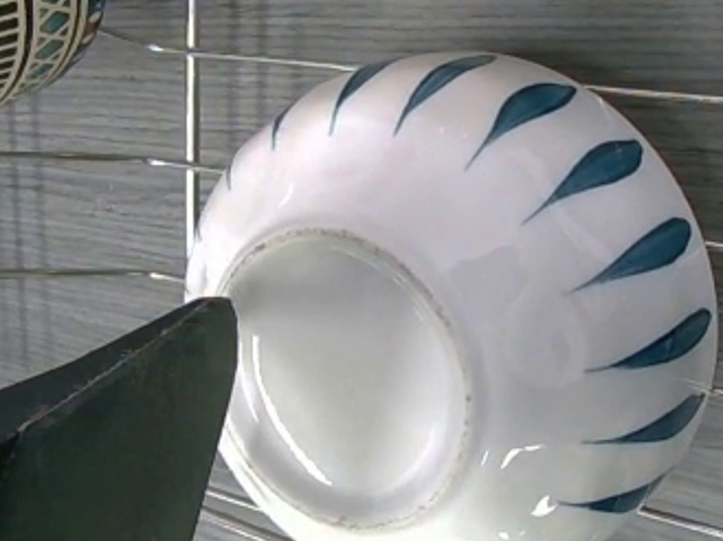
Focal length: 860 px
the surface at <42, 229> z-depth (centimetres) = 32
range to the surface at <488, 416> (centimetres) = 14
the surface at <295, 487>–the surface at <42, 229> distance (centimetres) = 19
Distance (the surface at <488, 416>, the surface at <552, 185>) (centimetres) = 4
